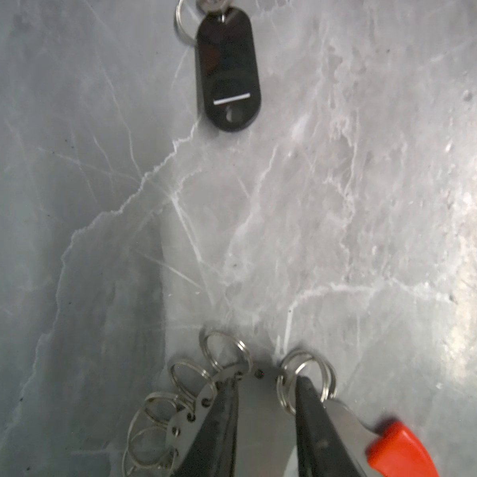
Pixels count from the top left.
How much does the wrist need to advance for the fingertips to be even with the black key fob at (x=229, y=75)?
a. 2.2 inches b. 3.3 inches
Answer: a. 2.2 inches
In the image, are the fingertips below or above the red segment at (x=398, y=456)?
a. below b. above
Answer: b. above
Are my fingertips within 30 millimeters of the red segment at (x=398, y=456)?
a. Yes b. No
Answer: b. No
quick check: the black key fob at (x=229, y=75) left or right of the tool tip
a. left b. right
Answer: a. left
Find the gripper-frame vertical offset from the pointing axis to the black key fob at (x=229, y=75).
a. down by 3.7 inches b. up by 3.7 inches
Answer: b. up by 3.7 inches
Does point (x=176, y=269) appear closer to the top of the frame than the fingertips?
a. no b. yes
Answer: b. yes
